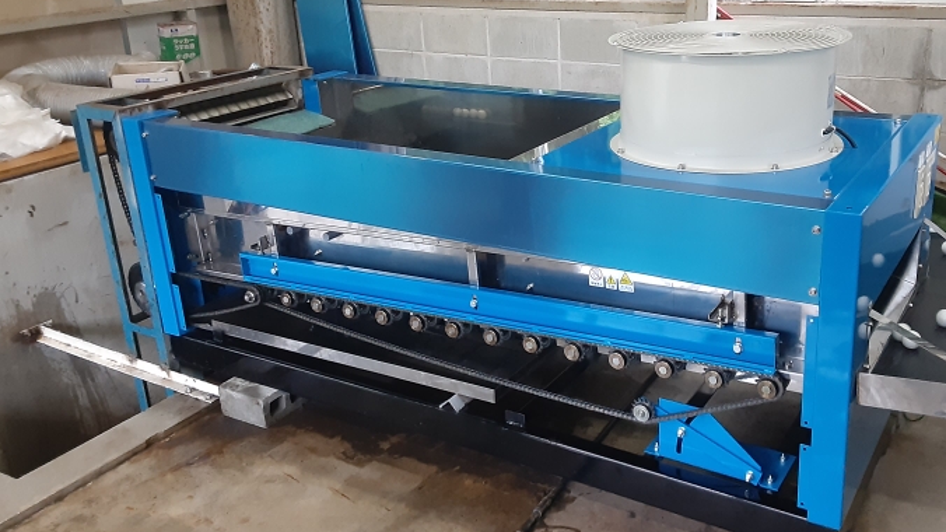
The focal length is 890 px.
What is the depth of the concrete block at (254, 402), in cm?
288.6
